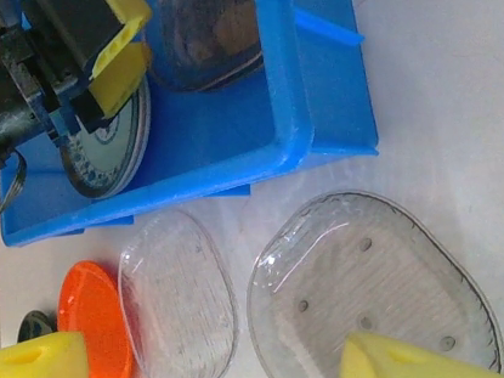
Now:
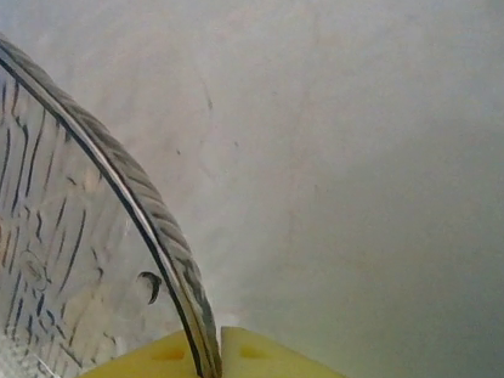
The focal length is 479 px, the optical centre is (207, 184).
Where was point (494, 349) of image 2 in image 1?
out of view
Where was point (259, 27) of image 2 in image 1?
out of view
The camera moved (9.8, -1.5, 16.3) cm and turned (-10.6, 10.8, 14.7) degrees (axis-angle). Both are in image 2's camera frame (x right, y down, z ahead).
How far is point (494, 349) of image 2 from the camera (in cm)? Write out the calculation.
In image 1: out of view, so can't triangulate
Estimated depth ≈ 6.8 cm
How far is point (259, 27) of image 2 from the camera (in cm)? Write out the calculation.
In image 1: out of view, so can't triangulate
Estimated depth ≈ 7.4 cm
